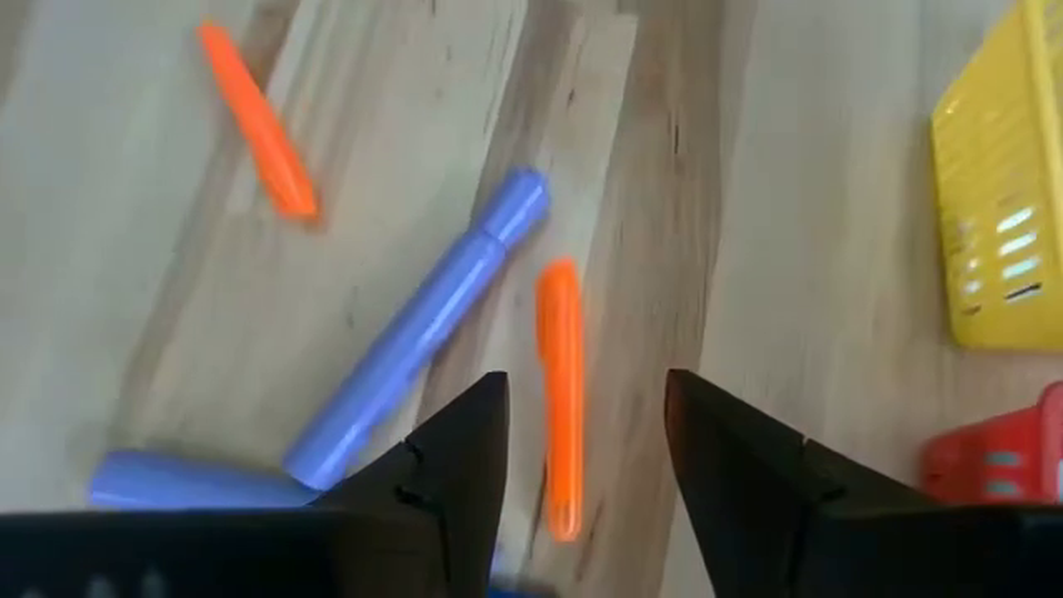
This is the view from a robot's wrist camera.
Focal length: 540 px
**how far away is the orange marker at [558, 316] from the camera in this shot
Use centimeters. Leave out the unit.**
17.6

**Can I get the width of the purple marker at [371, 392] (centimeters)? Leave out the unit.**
1.7

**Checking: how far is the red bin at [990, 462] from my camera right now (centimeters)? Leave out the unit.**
13.9

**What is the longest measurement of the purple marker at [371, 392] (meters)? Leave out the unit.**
0.120

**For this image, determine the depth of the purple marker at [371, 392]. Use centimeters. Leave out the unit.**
16.3

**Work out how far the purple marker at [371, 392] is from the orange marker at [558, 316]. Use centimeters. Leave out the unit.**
6.3

